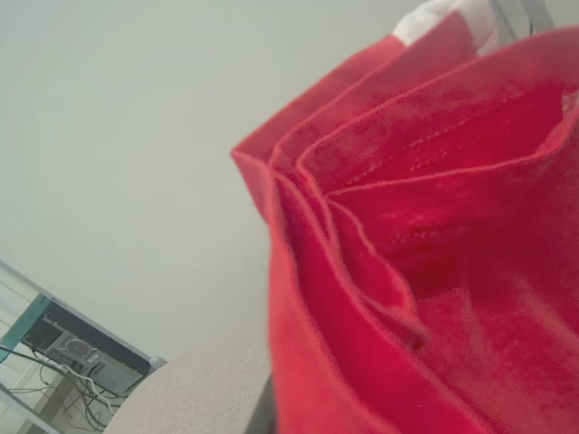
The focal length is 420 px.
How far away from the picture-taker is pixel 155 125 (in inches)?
26.66

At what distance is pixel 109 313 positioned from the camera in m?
0.992

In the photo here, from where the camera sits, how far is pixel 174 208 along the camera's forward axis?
0.762 metres

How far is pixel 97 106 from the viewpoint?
0.683m

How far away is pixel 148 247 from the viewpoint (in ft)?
2.736

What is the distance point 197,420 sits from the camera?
393 millimetres

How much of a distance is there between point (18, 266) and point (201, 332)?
1.370ft

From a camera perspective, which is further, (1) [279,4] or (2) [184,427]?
(1) [279,4]

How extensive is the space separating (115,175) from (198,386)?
439 mm

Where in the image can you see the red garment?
(459, 313)

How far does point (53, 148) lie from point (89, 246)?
211 mm

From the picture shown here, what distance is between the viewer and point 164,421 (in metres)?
0.456

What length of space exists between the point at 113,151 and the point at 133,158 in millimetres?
35

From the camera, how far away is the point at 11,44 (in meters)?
0.660

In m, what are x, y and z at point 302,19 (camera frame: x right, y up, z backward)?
(0.017, 0.239, -0.541)

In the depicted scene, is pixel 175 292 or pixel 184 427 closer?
pixel 184 427

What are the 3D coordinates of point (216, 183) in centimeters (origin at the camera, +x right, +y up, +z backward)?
(-11.9, 5.3, -70.9)

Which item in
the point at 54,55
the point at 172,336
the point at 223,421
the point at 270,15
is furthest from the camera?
the point at 172,336
